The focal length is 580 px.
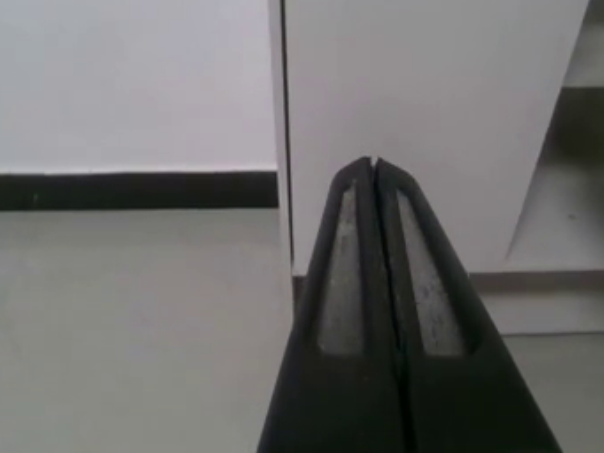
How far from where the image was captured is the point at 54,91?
2.044ft

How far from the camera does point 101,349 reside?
604mm

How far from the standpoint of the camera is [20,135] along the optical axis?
0.659m

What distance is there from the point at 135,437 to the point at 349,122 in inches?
13.98

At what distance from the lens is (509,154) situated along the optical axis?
0.433 m

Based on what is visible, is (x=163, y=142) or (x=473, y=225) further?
(x=163, y=142)

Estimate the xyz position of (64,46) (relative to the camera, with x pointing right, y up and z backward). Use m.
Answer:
(-0.243, 0.184, -0.590)

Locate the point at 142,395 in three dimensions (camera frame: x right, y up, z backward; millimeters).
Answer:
(-155, -164, -572)

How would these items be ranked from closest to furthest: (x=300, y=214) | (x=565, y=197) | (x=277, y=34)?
(x=277, y=34) → (x=300, y=214) → (x=565, y=197)

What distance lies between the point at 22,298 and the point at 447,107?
50.3 centimetres

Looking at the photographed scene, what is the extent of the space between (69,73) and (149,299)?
0.256m

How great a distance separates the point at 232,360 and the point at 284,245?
165mm

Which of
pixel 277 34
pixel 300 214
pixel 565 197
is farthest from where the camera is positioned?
pixel 565 197

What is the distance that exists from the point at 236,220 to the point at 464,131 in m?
0.358

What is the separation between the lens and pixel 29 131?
2.151 ft

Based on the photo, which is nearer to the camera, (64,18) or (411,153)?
(411,153)

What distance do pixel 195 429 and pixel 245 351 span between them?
9.0 cm

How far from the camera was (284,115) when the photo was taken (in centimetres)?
40.2

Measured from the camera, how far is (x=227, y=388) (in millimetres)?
574

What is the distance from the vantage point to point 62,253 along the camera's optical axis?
26.79 inches

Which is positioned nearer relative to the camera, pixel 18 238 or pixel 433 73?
pixel 433 73

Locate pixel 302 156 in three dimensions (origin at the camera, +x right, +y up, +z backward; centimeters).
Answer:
(0.0, 5.2, -42.8)

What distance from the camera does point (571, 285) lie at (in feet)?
2.092
